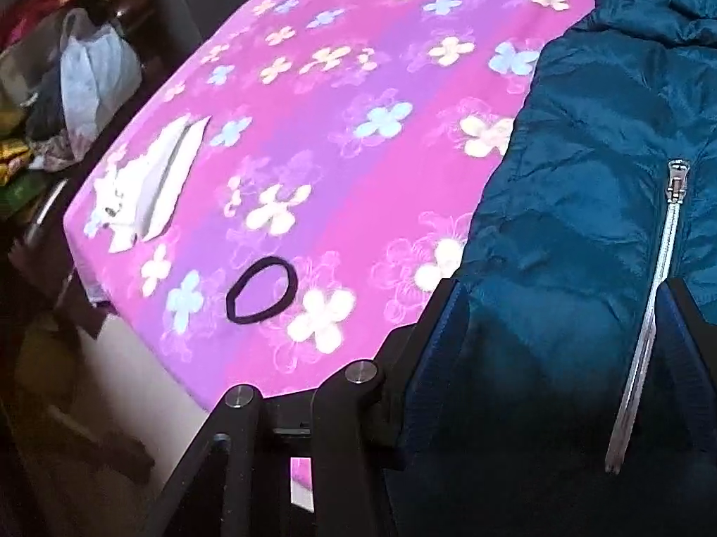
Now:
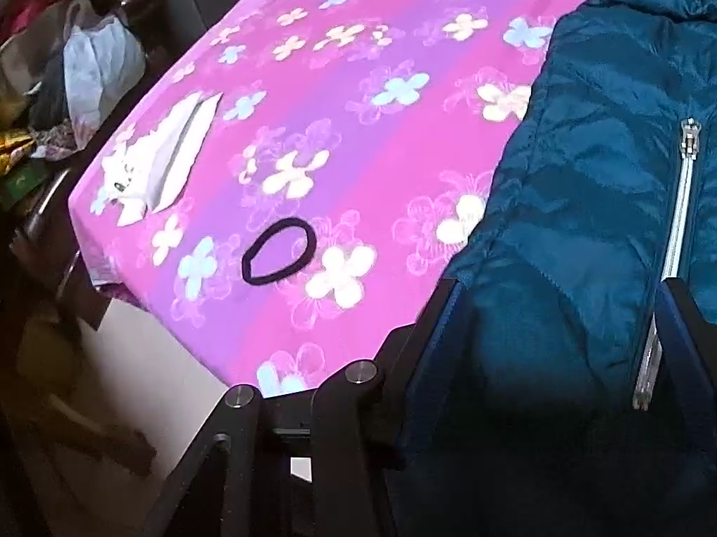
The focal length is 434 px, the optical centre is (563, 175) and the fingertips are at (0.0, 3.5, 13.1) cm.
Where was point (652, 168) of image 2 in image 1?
[635, 215]
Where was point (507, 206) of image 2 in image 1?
[483, 257]
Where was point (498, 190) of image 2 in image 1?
[475, 238]
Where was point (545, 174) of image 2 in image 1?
[523, 222]
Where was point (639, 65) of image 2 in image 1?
[626, 99]
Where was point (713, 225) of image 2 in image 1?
[696, 280]
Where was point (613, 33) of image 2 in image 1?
[601, 62]
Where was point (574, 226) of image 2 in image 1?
[551, 282]
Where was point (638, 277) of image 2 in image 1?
[615, 338]
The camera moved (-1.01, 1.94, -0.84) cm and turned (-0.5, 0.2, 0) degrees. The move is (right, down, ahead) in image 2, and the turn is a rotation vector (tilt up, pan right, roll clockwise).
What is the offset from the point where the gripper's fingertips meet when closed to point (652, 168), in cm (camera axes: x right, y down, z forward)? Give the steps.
Same point in image 1: (635, 215)
Lens distortion: small
Without the rotation = (635, 215) rotated by (0.5, -0.2, 0) degrees = (633, 211)
Parallax in y = 211 − 168 = 43 px
Pixels from centre = 211 − 175 = 36 px
Depth = (focal length × move down − pixels from centre × move ahead) / parallax = (434 × 1.94 − 36 × (-0.84)) / 43 = (841.96 − (-30.24)) / 43 = 872.2 / 43 = 20.3 cm
Right of the camera = (x − centre x) × depth / focal length = (652 − 563) × 20.3 / 434 = 4.2 cm
Down from the camera = (y − centre y) × depth / focal length = (168 − 175) × 20.3 / 434 = -0.3 cm
Offset = (right, down, depth) − fingertips = (4.2, -0.3, 20.3) − (0.0, 3.5, 13.1) = (4.2, -3.8, 7.2) cm
Would the fingertips close on that exact spot? no
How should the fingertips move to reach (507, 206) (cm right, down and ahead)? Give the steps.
Same point in image 1: (483, 257)
Lens distortion: small
Without the rotation = (483, 257) rotated by (0.5, -0.2, 0) degrees = (482, 253)
Parallax in y = 253 − 206 = 47 px
Pixels from centre = 253 − 175 = 78 px
Depth = (focal length × move down − pixels from centre × move ahead) / parallax = (434 × 1.94 − 78 × (-0.84)) / 47 = (841.96 − (-65.52)) / 47 = 907.48 / 47 = 19.3 cm
Right of the camera = (x − centre x) × depth / focal length = (507 − 563) × 19.3 / 434 = -2.5 cm
Down from the camera = (y − centre y) × depth / focal length = (206 − 175) × 19.3 / 434 = 1.4 cm
Offset = (right, down, depth) − fingertips = (-2.5, 1.4, 19.3) − (0.0, 3.5, 13.1) = (-2.5, -2.1, 6.2) cm
Would the fingertips close on that exact spot? no
